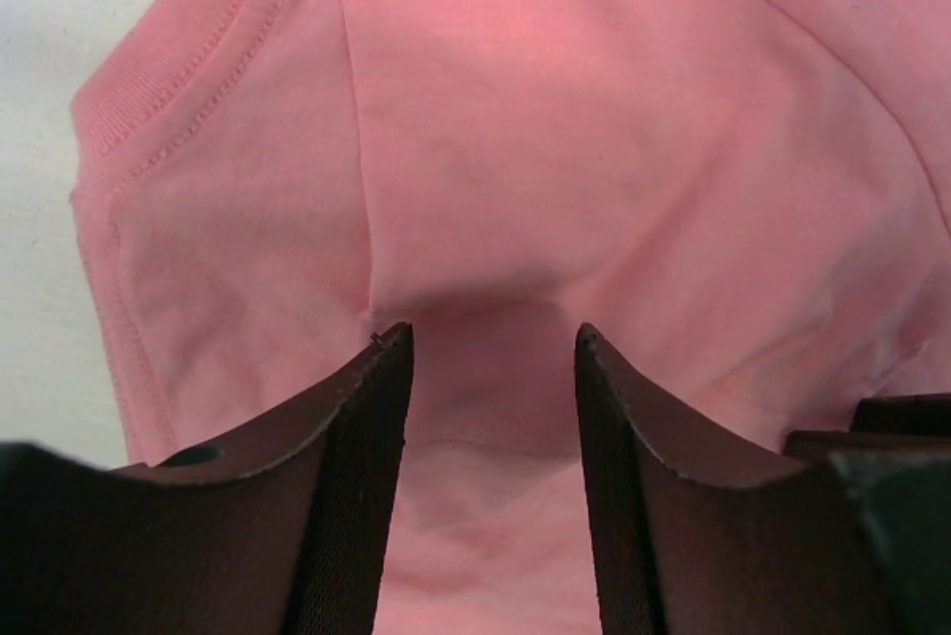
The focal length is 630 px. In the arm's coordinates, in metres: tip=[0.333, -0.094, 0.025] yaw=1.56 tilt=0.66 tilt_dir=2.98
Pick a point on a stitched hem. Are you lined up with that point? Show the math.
Stitched hem: pixel (160, 93)
Spot straight below the gripper: (483, 351)
Error right in the image: about -0.072 m
Error up in the image: about 0.062 m
Image right, in the arm's axes = (cos(yaw), sin(yaw)) = (cos(1.56), sin(1.56)) = (0.011, 1.000)
Image up, in the arm's axes = (-sin(yaw), cos(yaw)) = (-1.000, 0.011)
Move = error right * image right + error up * image up = -0.072 * (0.011, 1.000) + 0.062 * (-1.000, 0.011) = (-0.063, -0.071) m
Goal = tip + move = (0.333, -0.094) + (-0.063, -0.071) = (0.270, -0.165) m
Length of the move = sqrt((-0.063)^2 + (-0.071)^2) = 0.095 m
Lined up (within 0.02 m)? 0.095 >= 0.02, so no
